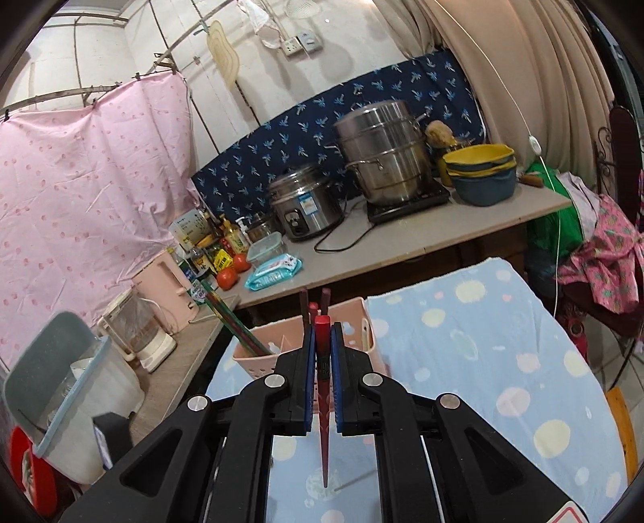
Q: please estimate depth for the steel steamer pot near (382, 153)
(Unit: cm) Roughly is fine. Just the number.
A: 67
Q: The spot at (430, 414) and the pink kettle near (160, 281): how much farther off is the second one (cm)? Roughly is fine. Just the number.
A: 61
Q: Quick one: depth of the wipes pack near (273, 274) (cm)? Roughly is fine. Just the number.
A: 76
